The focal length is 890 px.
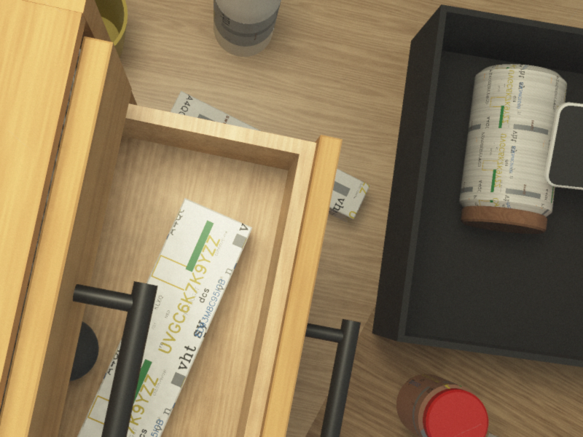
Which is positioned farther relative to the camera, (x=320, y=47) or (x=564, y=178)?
(x=320, y=47)

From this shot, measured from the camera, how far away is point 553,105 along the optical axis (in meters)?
0.832

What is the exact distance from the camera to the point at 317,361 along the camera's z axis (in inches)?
34.63

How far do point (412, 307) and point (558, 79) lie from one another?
0.852 feet

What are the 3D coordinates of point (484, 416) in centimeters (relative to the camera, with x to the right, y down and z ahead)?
(16.7, 17.1, 77.0)

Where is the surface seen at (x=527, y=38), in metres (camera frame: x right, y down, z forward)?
(0.220, -0.168, 0.833)

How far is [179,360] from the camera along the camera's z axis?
0.508m

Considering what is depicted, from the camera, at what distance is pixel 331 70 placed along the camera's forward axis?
0.902 metres

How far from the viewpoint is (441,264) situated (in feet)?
2.933

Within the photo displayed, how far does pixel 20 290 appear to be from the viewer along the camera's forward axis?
34.0 cm

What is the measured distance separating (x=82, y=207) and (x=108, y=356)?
19.3cm

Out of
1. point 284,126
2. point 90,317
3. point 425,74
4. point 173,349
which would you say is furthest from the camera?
point 284,126

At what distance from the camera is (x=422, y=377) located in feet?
2.821

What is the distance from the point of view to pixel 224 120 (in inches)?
33.16

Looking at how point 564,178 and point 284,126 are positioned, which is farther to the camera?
point 284,126

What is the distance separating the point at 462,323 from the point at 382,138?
20.1 cm

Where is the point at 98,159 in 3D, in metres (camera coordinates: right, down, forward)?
(-0.084, -0.026, 0.389)

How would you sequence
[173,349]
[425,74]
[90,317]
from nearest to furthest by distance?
[173,349]
[90,317]
[425,74]

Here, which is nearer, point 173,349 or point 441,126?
point 173,349

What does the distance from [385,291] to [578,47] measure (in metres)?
0.293

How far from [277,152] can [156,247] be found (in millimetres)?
106

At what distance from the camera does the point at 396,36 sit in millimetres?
911

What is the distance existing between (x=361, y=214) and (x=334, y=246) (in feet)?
0.139
